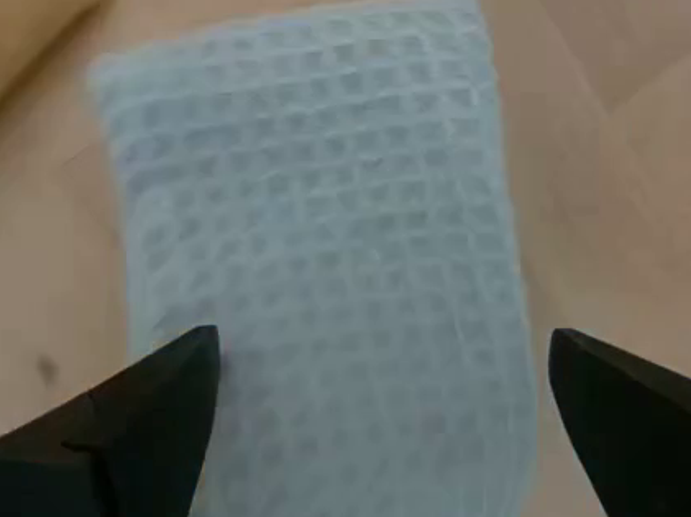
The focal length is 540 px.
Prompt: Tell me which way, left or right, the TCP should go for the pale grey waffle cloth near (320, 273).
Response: Left

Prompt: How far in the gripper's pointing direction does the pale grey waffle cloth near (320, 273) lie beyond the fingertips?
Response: About 33 mm

